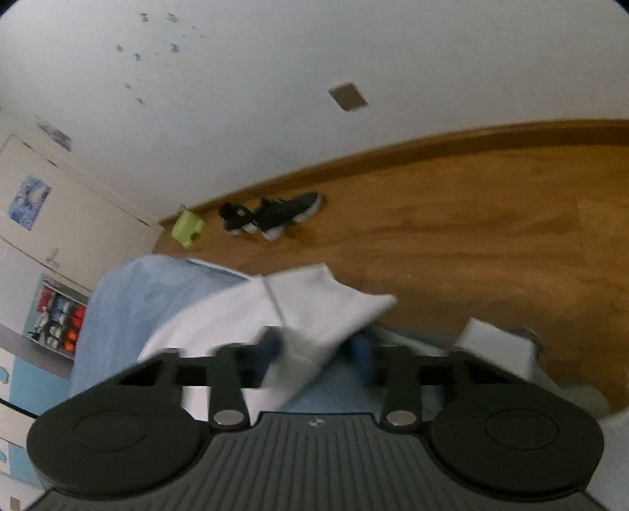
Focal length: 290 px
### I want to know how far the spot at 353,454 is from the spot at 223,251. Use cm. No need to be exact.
Around 160 centimetres.

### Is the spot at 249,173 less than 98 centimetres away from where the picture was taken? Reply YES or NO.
NO.

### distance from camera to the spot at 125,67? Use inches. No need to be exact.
Maybe 36 inches.

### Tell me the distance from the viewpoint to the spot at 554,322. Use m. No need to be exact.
Depth: 0.47 metres.

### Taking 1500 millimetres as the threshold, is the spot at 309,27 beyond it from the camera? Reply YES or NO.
NO.

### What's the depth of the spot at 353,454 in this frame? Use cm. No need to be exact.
About 5 centimetres.

